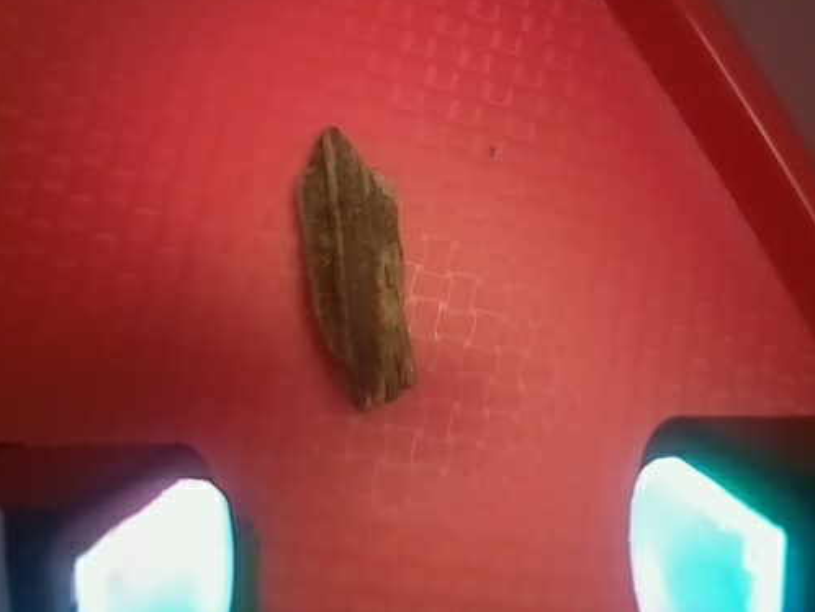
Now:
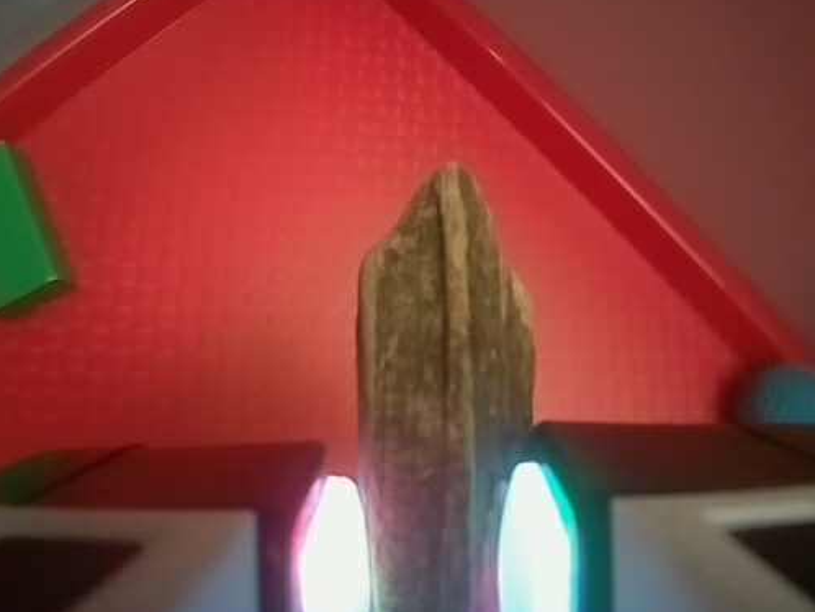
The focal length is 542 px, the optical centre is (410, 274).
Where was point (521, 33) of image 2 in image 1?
out of view
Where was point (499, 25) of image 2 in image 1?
out of view
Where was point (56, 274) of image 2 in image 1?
out of view
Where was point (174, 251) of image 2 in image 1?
[130, 151]
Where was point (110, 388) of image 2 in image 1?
[1, 339]
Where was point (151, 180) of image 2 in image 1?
[117, 41]
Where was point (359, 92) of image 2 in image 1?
out of view
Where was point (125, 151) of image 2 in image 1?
out of view
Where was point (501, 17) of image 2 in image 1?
out of view
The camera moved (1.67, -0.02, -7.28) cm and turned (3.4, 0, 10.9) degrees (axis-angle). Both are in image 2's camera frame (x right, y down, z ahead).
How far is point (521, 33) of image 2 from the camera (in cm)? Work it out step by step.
In image 1: out of view, so can't triangulate
Depth: about 23.2 cm
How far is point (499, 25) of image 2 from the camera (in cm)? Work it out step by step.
In image 1: out of view, so can't triangulate
Depth: about 23.6 cm
